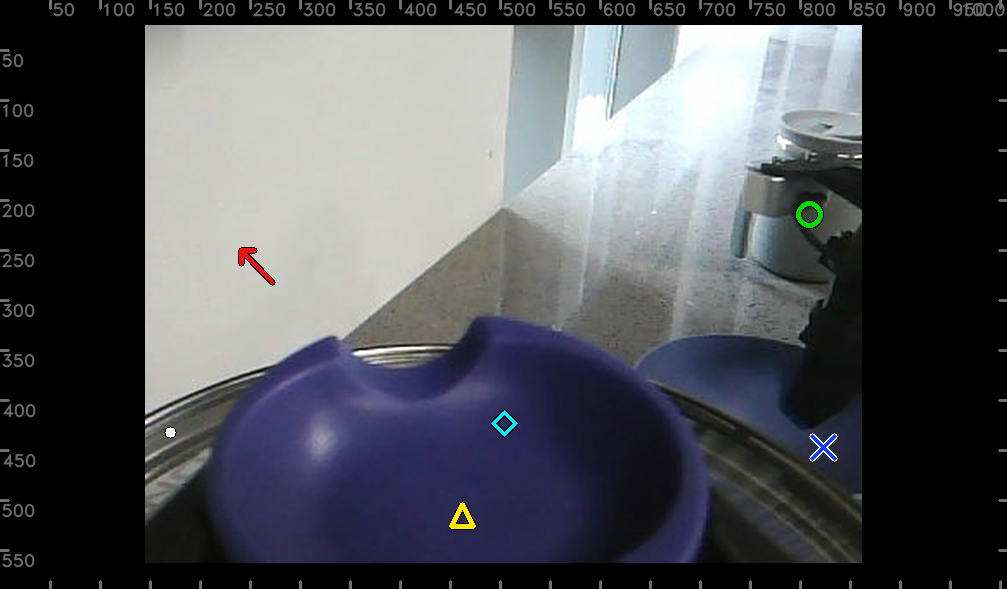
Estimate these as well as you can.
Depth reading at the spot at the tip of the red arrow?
Roughly 48.5 centimeters.

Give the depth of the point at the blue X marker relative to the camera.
About 51.1 centimeters from the camera.

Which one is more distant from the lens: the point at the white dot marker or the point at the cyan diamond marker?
The more distant is the point at the white dot marker.

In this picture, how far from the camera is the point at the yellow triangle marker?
Approximately 11.2 centimeters.

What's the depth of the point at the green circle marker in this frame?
71.1 centimeters from the camera.

